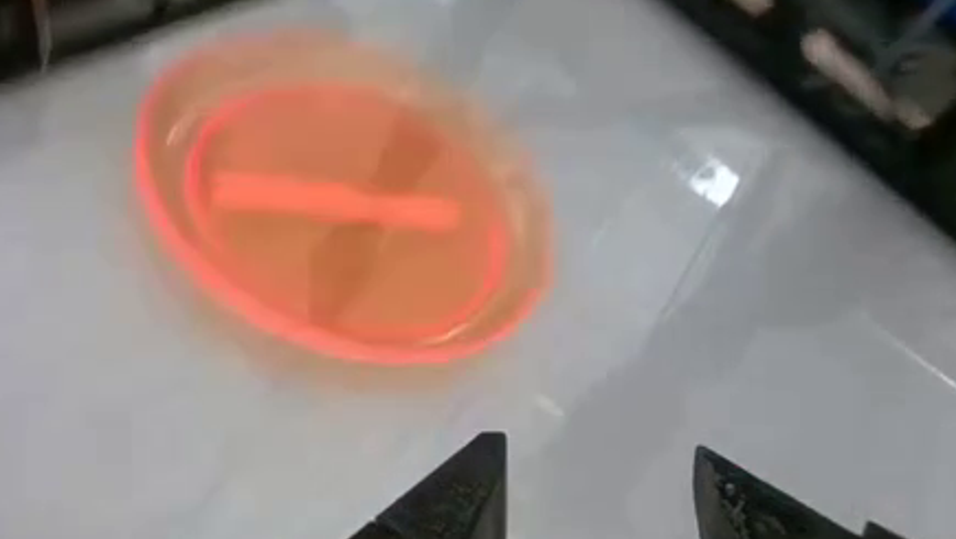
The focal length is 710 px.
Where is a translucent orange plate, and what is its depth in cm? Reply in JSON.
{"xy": [350, 210], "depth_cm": 27.3}
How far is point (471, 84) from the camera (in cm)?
35.6
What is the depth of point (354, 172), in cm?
28.3
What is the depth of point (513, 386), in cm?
26.5
